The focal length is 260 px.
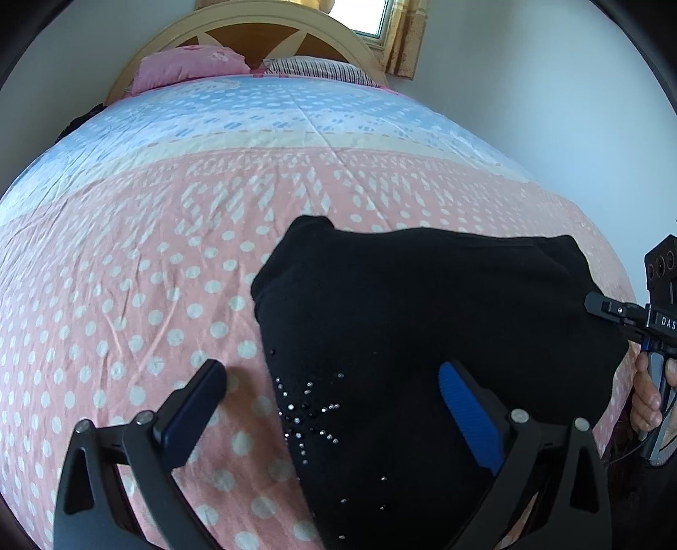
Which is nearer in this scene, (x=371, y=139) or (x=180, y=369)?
(x=180, y=369)

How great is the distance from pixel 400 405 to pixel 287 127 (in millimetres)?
385

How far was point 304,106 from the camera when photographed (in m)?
0.453

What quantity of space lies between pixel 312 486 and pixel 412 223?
0.201m

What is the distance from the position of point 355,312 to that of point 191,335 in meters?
0.084

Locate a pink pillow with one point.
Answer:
(186, 67)

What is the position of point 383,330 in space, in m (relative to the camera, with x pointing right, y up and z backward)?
(0.026, -0.020, -0.122)

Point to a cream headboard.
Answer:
[271, 24]

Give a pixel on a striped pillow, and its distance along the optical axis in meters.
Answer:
(320, 67), 1.007 meters

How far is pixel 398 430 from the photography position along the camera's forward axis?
10.0cm

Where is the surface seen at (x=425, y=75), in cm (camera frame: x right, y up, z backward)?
(74.2, 166.8, -140.5)

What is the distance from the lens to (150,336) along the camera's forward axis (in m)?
0.112

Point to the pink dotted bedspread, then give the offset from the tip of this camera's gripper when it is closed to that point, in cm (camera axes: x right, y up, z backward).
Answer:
[127, 297], offset (-12.3, 3.0, 0.8)

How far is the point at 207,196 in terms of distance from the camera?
0.634 ft

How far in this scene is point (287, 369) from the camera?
109 mm

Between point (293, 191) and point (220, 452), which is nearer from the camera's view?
point (220, 452)

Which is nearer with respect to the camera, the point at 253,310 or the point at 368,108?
the point at 253,310

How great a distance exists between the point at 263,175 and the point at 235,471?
0.236 m

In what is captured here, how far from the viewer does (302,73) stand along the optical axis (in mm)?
986

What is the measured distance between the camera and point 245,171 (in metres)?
0.228

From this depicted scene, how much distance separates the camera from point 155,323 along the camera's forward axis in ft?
0.382

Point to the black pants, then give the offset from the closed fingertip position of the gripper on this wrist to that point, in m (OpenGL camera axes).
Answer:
[424, 330], offset (0.048, 0.014, 0.007)
